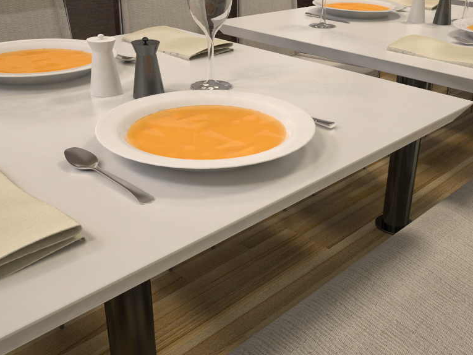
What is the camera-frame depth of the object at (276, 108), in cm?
82.2
